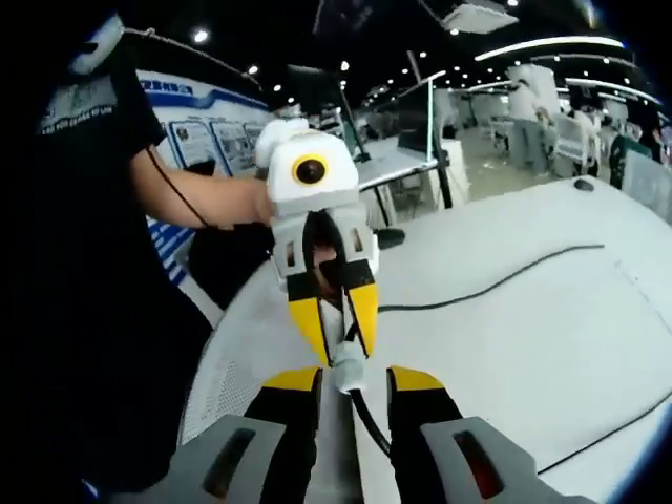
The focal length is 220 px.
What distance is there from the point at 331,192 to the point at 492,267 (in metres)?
0.345

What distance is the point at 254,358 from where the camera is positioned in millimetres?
250

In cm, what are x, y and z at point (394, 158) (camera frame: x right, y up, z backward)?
(16.7, 35.7, -69.6)

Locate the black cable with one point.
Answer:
(370,422)

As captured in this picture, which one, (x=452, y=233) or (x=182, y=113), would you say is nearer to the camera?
(x=452, y=233)

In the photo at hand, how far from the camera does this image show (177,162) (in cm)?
133.8

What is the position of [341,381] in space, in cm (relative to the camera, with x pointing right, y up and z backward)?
(-0.2, -6.5, -10.9)

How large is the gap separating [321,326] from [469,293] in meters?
0.285

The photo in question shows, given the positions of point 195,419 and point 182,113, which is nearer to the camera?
point 195,419

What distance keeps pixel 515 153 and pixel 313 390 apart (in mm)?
4036

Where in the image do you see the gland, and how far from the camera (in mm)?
[349,364], 113 mm

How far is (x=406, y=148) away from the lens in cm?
67.0

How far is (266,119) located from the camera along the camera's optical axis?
3.123m

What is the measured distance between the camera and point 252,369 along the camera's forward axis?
0.781 ft

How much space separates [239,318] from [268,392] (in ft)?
0.713

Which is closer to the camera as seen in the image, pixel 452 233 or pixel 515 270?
pixel 515 270

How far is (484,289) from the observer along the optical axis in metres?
0.321

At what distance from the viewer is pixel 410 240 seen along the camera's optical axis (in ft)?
1.722

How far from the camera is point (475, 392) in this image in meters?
0.200
